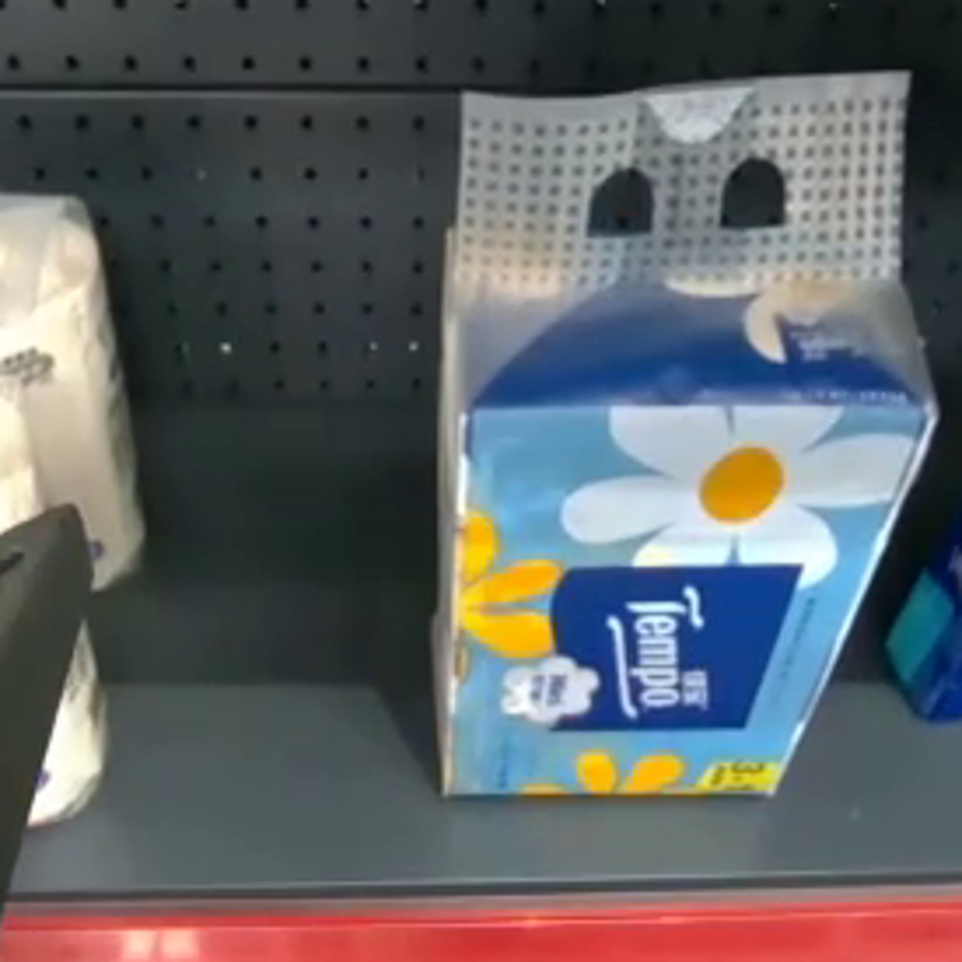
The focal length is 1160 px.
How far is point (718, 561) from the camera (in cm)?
36.0
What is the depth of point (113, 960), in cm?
43.5
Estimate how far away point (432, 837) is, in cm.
44.9
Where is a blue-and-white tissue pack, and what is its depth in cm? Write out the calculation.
Position in the image: (690, 407)
Opposite edges: (442, 433), (928, 433)
Size in pixels = 928 - 442 = 486 px
True size ≈ 13.8 cm
Distance from the camera = focal length × true size / size in pixels = 1160 × 13.8 / 486 = 32.9 cm
